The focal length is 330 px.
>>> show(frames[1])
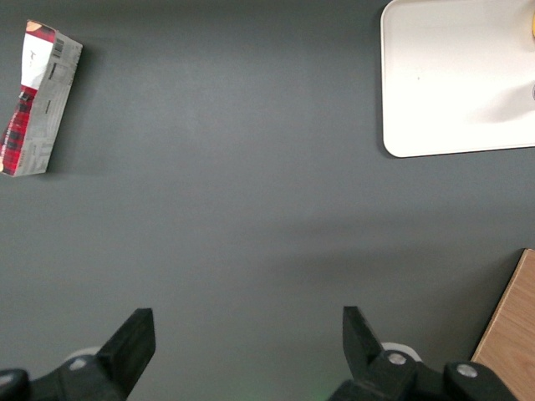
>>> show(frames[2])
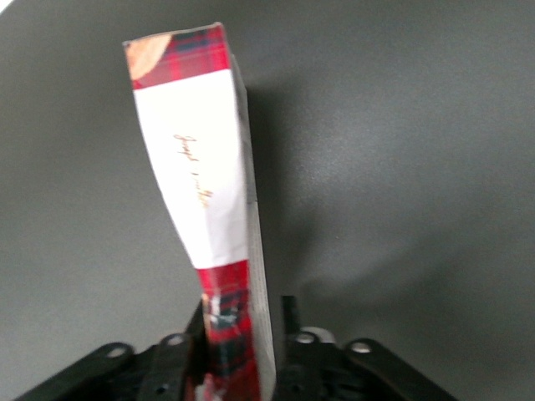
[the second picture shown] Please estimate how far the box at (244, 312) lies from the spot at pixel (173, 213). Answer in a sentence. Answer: A string stretched from the box at (244, 312) to the spot at pixel (173, 213) would measure 46 millimetres.
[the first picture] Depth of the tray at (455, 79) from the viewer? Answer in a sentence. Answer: The camera is separated from the tray at (455, 79) by 571 millimetres.
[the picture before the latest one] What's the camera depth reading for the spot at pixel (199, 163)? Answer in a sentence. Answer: The picture puts the spot at pixel (199, 163) at a depth of 593 millimetres.
